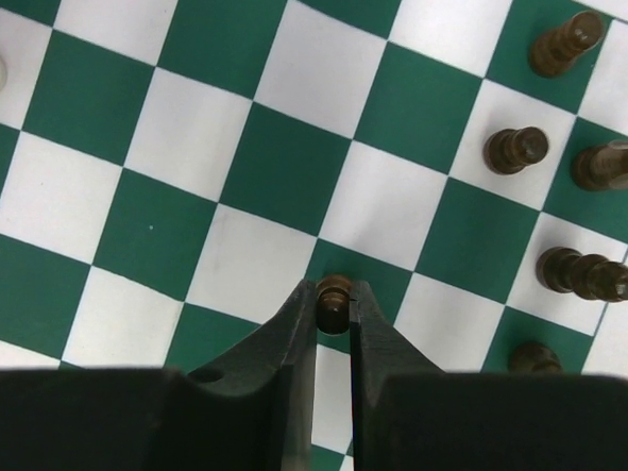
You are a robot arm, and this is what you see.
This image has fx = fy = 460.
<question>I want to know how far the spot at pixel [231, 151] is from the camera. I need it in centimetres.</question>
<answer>The camera is 16.4 cm from the spot at pixel [231, 151].</answer>
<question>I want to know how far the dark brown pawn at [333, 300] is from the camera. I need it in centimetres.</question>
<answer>The camera is 12.9 cm from the dark brown pawn at [333, 300].</answer>
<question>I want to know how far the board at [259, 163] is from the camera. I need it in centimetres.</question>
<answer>The camera is 16.4 cm from the board at [259, 163].</answer>
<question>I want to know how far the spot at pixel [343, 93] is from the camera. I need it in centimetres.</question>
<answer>The camera is 16.1 cm from the spot at pixel [343, 93].</answer>
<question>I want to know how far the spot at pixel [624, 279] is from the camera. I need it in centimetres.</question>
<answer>The camera is 12.2 cm from the spot at pixel [624, 279].</answer>
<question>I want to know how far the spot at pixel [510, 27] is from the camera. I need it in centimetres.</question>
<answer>The camera is 15.7 cm from the spot at pixel [510, 27].</answer>
